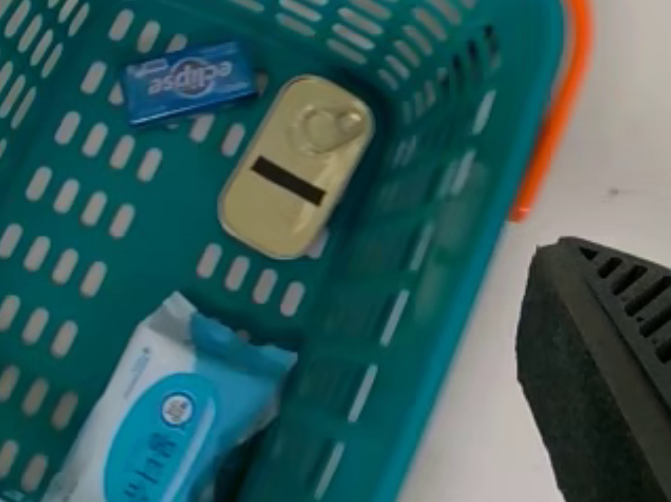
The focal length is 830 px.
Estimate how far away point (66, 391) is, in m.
0.467
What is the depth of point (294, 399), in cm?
41.8
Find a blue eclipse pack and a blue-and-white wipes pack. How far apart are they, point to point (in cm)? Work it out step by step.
Blue eclipse pack: at (186, 83), depth ≈ 48.2 cm
Blue-and-white wipes pack: at (159, 458), depth ≈ 40.9 cm
Offset across the image ≈ 19.6 cm
Depth offset = 48.2 - 40.9 = 7.3 cm
Straight-line distance = √(offset across the image² + depth offset²) = √(19.6² + 7.3²) = 20.9 cm
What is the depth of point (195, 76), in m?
0.483
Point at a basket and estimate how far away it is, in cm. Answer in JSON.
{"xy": [418, 425], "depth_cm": 28.0}
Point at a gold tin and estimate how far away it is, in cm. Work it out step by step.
Position in the image: (300, 167)
Opposite edges: (252, 247), (343, 87)
Size in the image = √((343 - 252)² + (247 - 87)²) = 184 px
True size ≈ 10.3 cm
Depth = focal length · true size / size in the image = 830 · 10.3 / 184 = 46.5 cm
